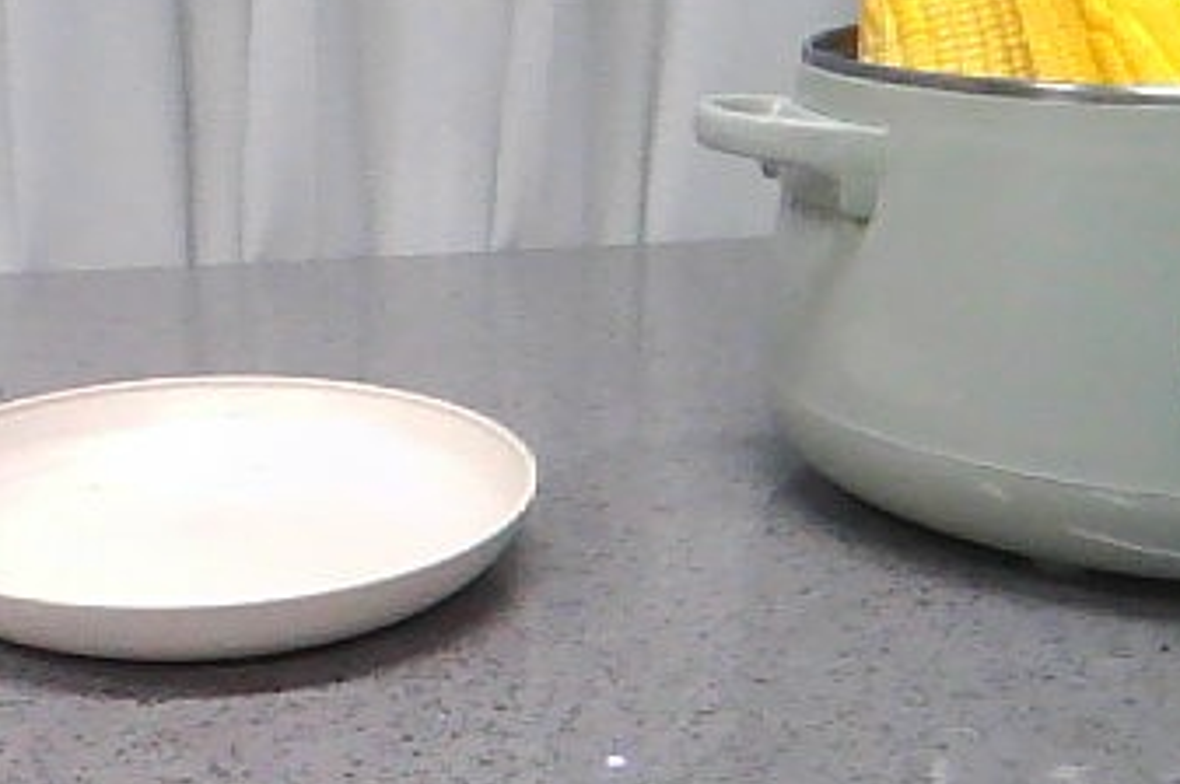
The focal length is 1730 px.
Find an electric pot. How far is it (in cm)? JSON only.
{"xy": [1111, 327], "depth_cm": 43.9}
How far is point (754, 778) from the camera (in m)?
0.40
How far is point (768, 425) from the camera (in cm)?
63.7
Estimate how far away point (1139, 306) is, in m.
0.43
